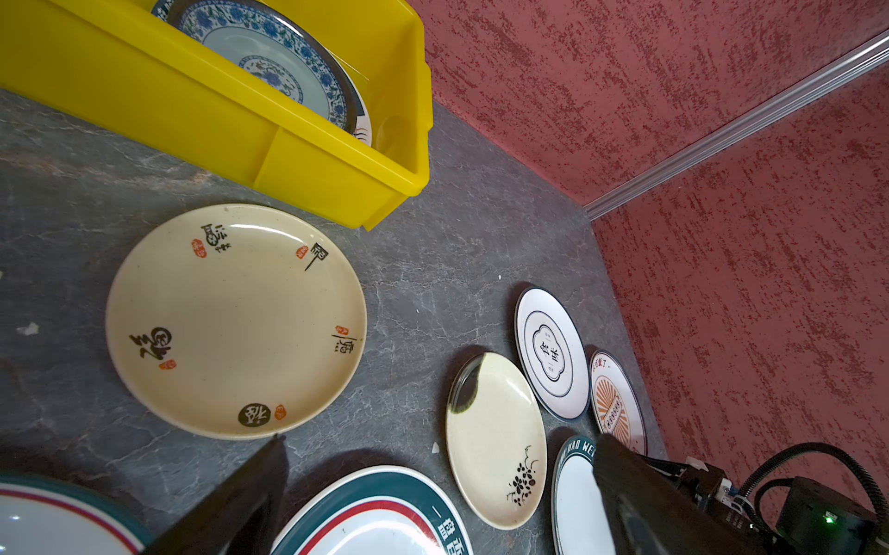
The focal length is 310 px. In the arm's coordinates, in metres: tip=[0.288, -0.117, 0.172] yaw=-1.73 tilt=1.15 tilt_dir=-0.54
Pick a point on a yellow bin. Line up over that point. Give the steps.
Yellow bin: pixel (94, 56)
Going straight down, the gripper lands at: (274, 470)
Offset right in the picture: about -0.151 m
Offset up in the picture: about 0.171 m
Picture right, in the arm's axes = (cos(yaw), sin(yaw)) = (cos(-1.73), sin(-1.73)) = (-0.159, -0.987)
Picture up, in the arm's axes = (-sin(yaw), cos(yaw)) = (0.987, -0.159)
Move = offset right * picture right + offset up * picture up = -0.151 * (-0.159, -0.987) + 0.171 * (0.987, -0.159) = (0.193, 0.122) m
Target = tip + move = (0.288, -0.117) + (0.193, 0.122) = (0.481, 0.005) m
Length of the move = sqrt(0.193^2 + 0.122^2) = 0.228 m
Lined up before moving (within 0.02 m)? 0.228 >= 0.02, so no
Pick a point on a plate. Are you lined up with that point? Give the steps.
Plate: pixel (236, 315)
Going straight down, the gripper lands at: (274, 470)
Offset right in the picture: about -0.048 m
Offset up in the picture: about 0.085 m
Picture right, in the arm's axes = (cos(yaw), sin(yaw)) = (cos(-1.73), sin(-1.73)) = (-0.159, -0.987)
Picture up, in the arm's axes = (-sin(yaw), cos(yaw)) = (0.987, -0.159)
Move = offset right * picture right + offset up * picture up = -0.048 * (-0.159, -0.987) + 0.085 * (0.987, -0.159) = (0.092, 0.034) m
Target = tip + move = (0.288, -0.117) + (0.092, 0.034) = (0.380, -0.083) m
Length of the move = sqrt(0.092^2 + 0.034^2) = 0.098 m
Lined up (within 0.02 m)? 0.098 >= 0.02, so no
